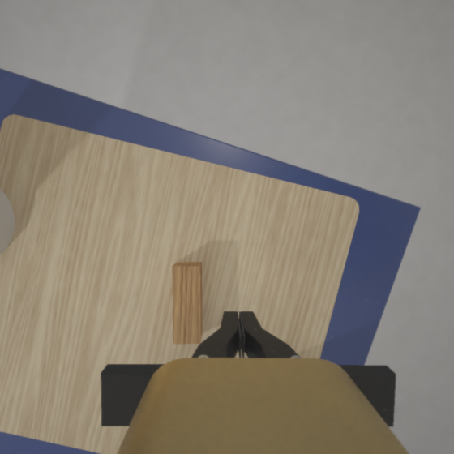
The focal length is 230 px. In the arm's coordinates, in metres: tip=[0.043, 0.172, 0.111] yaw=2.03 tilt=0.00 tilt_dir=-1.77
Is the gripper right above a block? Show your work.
Block: at (187, 302)
Spot straight below the gripper: (233, 283)
Offset right in the picture ≈ -0.043 m
Offset up in the picture ≈ -0.013 m
Picture right, in the arm's axes = (cos(yaw), sin(yaw)) = (cos(2.03), sin(2.03)) = (-0.443, 0.896)
Picture up, in the arm's axes = (-sin(yaw), cos(yaw)) = (-0.896, -0.443)
Move = offset right × picture right + offset up × picture up = -0.043 × (-0.443, 0.896) + (-0.013) × (-0.896, -0.443) = (0.031, -0.033) m
Target = tip + move = (0.043, 0.172) + (0.031, -0.033) = (0.074, 0.139) m
Length of the move = √(0.031² + (-0.033)²) = 0.045 m
Lined up (within 0.02 m)? 0.045 ≥ 0.02, so no
